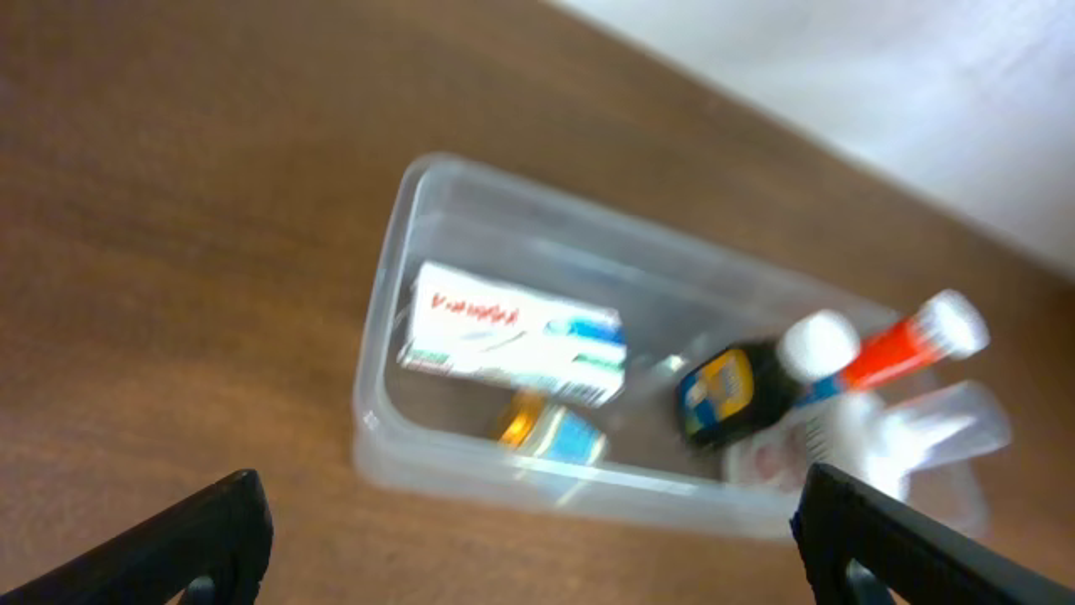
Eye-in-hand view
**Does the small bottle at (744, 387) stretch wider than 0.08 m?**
no

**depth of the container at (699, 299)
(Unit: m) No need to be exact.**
Somewhere near 0.33 m.

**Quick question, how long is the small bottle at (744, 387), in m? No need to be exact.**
About 0.11 m, I think.

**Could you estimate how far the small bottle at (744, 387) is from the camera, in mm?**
About 304 mm.

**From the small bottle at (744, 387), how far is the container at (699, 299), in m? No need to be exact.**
It comes to 0.06 m.

